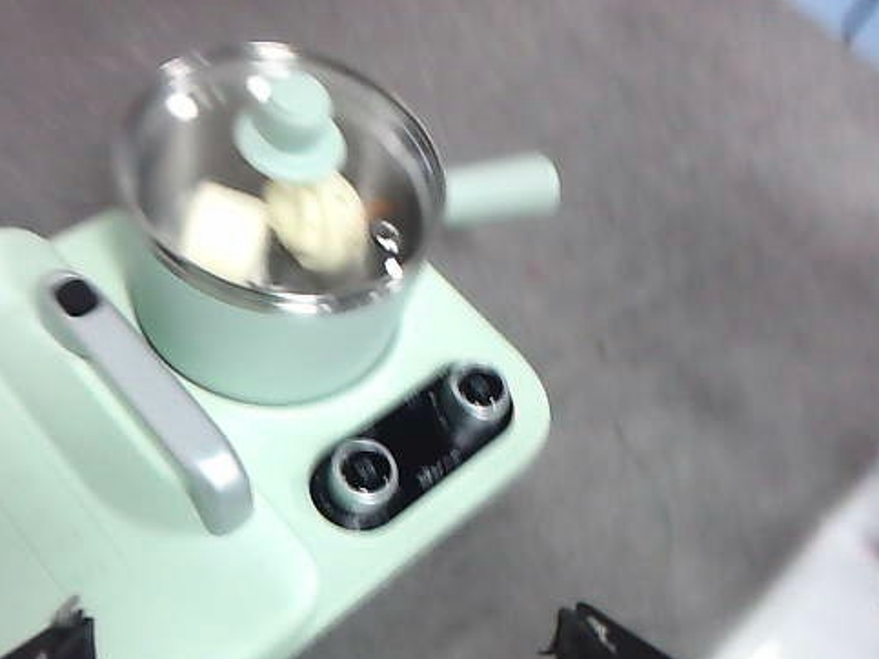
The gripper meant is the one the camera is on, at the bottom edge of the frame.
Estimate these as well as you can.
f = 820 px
* **left-right and up-down from the tool axis to the steamer at (281,272):** 2.6 cm to the left and 0.3 cm up
* **the smooth bun at (221,228) left or right of hand:** left
* **fingertip move to the ribbed bun at (313,217):** 0.9 cm to the left, 3.0 cm up and 30.4 cm forward
